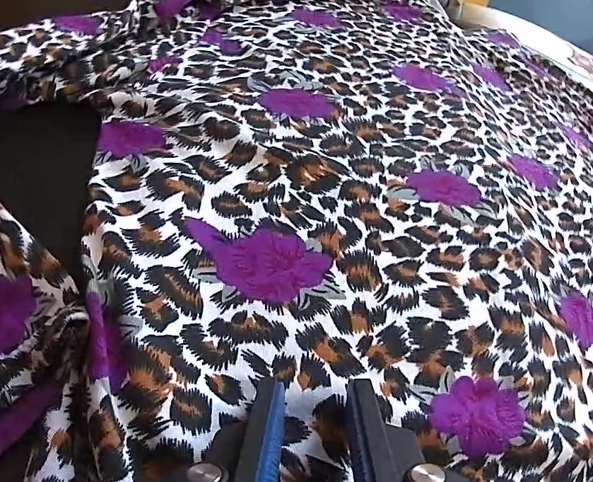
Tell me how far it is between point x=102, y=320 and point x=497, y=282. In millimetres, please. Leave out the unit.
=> 137
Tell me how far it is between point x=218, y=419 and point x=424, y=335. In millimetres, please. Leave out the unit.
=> 69
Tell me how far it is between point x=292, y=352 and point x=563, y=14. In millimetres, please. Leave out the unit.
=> 1085
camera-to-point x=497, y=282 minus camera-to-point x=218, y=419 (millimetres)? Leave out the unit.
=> 49
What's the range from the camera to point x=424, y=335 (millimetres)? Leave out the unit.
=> 132
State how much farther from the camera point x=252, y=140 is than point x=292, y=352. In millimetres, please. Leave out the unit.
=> 50
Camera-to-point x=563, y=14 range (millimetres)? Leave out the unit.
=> 790
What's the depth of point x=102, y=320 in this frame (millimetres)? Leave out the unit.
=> 112
